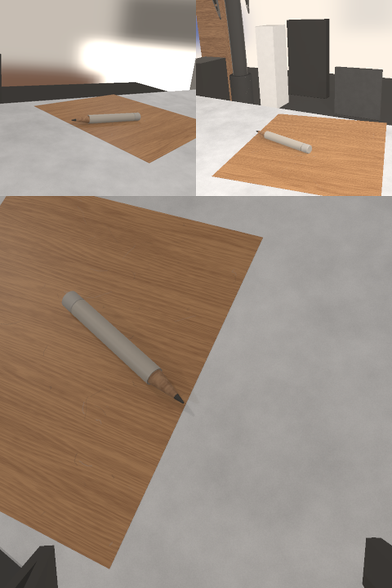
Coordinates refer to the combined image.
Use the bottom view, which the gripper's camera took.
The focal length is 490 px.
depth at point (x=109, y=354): 41.7 cm
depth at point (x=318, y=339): 40.2 cm
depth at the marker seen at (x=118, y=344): 40.0 cm
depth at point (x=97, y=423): 39.4 cm
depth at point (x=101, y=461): 38.2 cm
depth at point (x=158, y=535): 35.7 cm
